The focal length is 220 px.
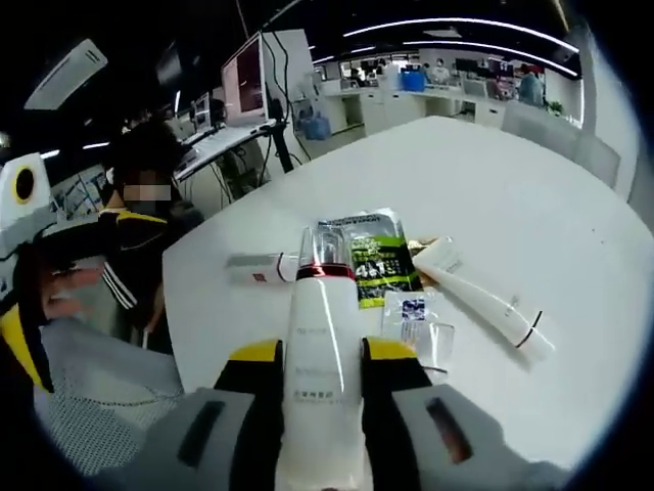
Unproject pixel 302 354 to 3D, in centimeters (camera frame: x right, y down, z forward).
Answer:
(-1.0, 5.1, 9.0)

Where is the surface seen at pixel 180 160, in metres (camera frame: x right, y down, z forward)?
(-0.403, -0.236, 0.465)

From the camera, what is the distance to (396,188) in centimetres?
35.5

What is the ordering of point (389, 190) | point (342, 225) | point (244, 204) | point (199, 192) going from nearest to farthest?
point (342, 225) < point (389, 190) < point (244, 204) < point (199, 192)

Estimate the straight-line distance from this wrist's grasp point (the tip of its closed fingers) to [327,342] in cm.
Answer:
3.7

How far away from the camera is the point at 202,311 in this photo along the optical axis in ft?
0.793

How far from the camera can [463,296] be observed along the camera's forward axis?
0.588 feet

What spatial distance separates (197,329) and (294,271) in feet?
0.489

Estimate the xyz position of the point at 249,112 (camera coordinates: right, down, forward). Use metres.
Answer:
(-0.198, -0.350, 0.462)

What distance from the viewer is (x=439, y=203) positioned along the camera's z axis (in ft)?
0.990

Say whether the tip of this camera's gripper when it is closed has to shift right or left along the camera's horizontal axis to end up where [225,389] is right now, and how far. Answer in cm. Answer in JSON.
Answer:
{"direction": "left", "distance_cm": 4.9}

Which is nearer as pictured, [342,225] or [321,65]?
[342,225]

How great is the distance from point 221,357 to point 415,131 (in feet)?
2.560

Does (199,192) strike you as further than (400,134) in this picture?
Yes

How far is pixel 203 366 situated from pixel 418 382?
223mm

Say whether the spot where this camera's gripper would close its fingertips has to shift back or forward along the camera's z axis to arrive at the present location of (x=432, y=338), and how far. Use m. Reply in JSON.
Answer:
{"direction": "forward", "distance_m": 0.036}

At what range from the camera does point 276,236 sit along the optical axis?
325mm

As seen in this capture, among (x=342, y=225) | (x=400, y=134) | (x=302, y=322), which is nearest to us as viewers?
(x=302, y=322)

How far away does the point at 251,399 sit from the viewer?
0.057 m

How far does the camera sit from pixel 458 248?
23.0 cm

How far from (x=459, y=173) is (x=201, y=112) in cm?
150.3

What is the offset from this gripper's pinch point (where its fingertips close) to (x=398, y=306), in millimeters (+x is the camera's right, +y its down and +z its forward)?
(59, 4, 67)

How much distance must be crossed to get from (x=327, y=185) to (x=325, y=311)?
34.1cm

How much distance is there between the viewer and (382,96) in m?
2.093

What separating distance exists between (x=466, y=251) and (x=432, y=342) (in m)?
0.128

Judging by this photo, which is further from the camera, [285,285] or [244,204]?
[244,204]

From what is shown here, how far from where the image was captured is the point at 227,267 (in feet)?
0.839
